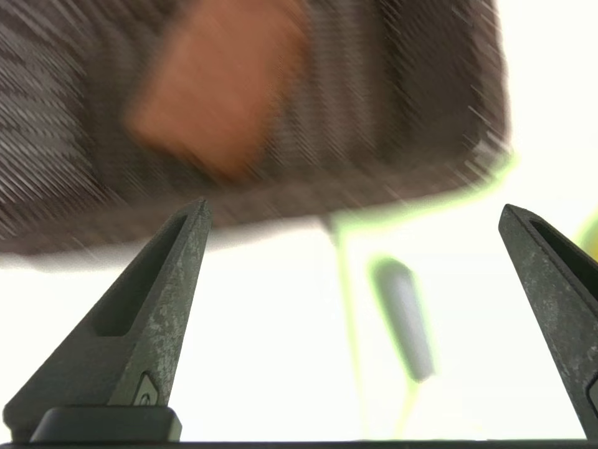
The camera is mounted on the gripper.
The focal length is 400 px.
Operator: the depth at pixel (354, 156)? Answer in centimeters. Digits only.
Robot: 29.0
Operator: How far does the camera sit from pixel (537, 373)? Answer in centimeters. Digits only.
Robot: 27.6
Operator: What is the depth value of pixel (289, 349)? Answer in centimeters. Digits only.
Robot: 29.2
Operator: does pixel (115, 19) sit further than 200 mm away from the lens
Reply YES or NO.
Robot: YES
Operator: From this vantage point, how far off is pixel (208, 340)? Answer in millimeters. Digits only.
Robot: 297
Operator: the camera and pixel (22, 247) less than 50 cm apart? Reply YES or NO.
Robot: YES
